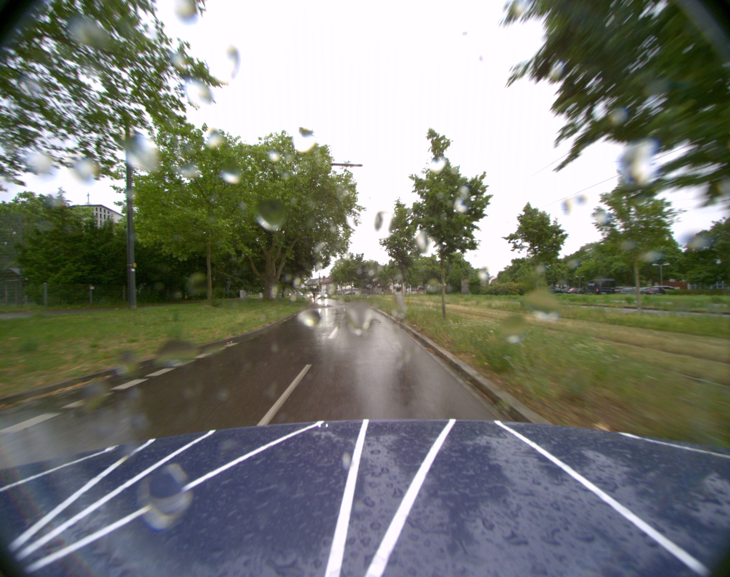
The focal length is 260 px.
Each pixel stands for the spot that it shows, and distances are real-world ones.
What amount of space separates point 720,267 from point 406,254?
1561 inches

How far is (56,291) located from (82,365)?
50.2 feet

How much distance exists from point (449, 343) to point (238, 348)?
6.36 metres

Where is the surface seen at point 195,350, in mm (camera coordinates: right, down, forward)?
(-5010, 1729, 7514)

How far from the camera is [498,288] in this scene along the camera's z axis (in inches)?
1527

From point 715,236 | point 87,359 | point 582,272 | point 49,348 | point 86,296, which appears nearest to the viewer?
point 87,359

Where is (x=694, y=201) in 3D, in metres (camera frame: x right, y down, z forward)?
(2.45, -0.67, 1.92)

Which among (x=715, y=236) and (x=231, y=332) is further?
(x=715, y=236)

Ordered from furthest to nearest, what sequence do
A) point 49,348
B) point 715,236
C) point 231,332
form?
point 715,236, point 231,332, point 49,348

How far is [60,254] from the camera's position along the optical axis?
16.6 meters

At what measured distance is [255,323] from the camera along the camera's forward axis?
41.7ft

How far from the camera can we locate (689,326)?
9.06 meters

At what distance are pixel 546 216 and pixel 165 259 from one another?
1203 inches

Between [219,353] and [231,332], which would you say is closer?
[219,353]

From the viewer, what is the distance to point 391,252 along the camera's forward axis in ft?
51.6

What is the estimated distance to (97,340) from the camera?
749cm

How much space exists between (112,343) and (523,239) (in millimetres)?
21445

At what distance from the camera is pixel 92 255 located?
56.0ft

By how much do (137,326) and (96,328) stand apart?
1.12 meters

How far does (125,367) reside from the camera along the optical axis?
5793 mm

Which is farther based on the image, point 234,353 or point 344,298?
point 344,298

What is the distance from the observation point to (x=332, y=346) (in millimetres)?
7948

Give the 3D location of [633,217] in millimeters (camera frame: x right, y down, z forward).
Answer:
(2777, -768, 2665)
